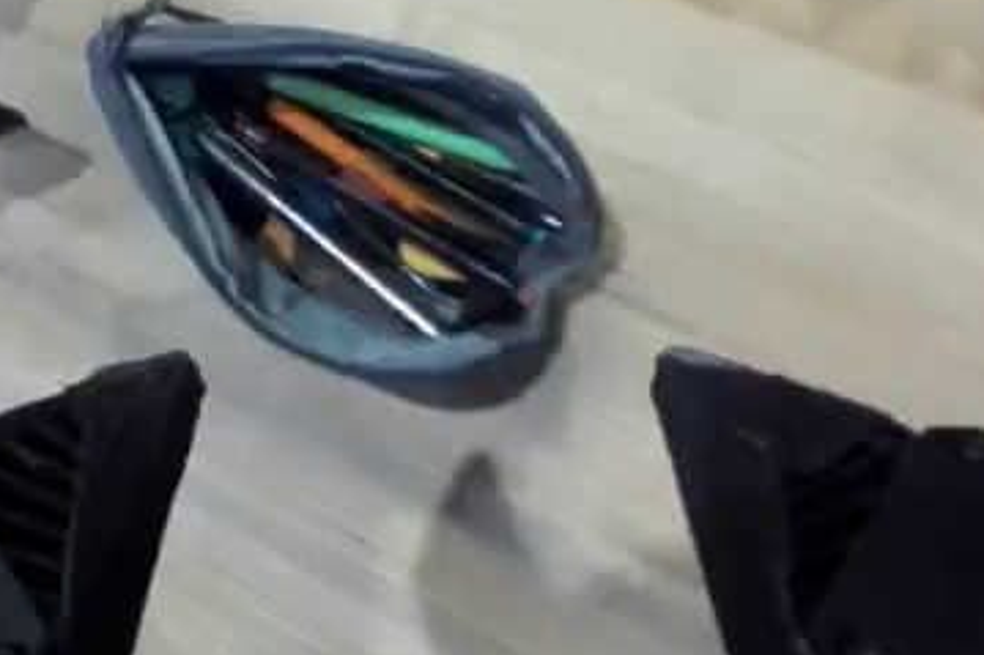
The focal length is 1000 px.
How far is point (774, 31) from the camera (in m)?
0.433
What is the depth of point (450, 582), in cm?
41.6
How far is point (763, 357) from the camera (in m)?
0.408
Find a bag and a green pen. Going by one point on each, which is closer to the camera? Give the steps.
Bag: pixel (333, 332), depth ~ 36.7 cm
Green pen: pixel (302, 89), depth ~ 41.8 cm
Depths: 36.7 < 41.8
Answer: bag
